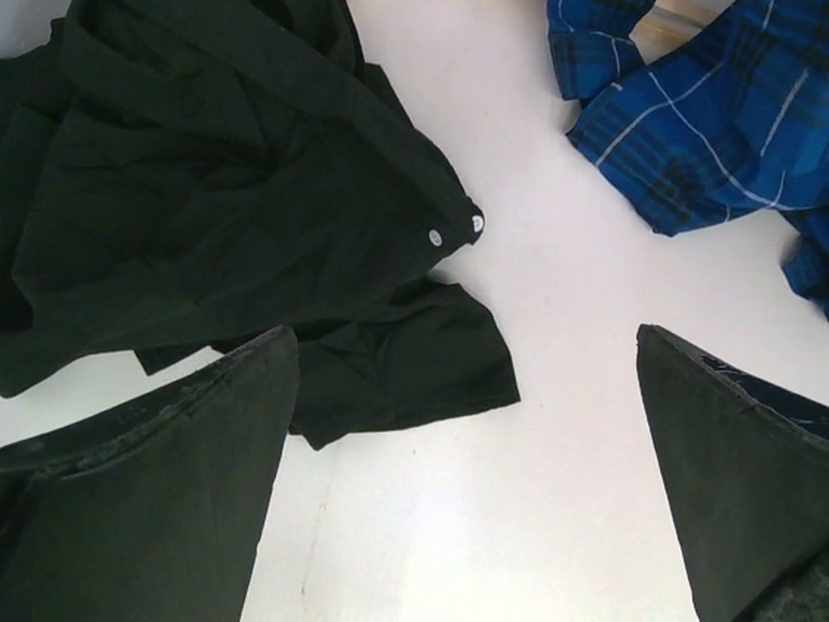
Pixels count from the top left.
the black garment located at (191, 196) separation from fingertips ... 0.209 metres
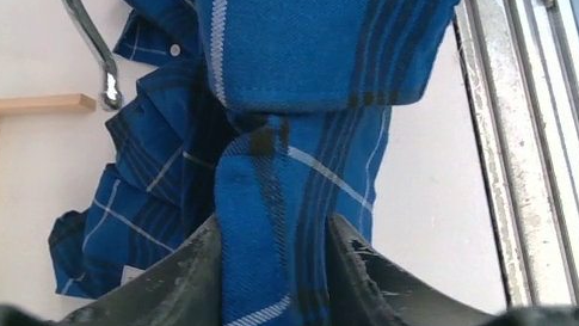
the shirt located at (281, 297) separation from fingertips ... 0.029 metres
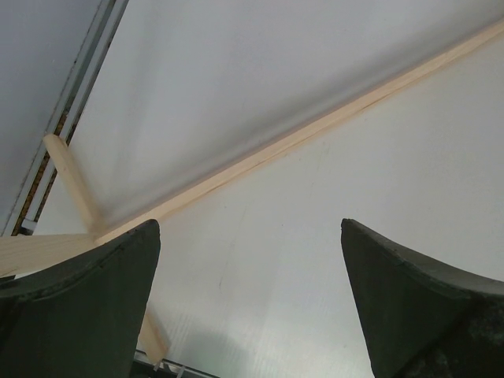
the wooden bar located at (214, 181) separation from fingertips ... 0.186 metres
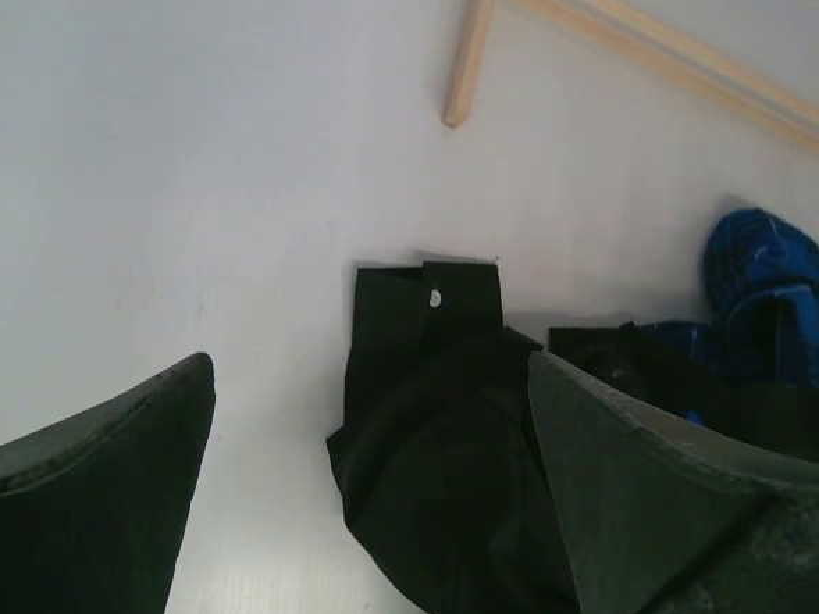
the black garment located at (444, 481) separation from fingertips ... 0.168 metres
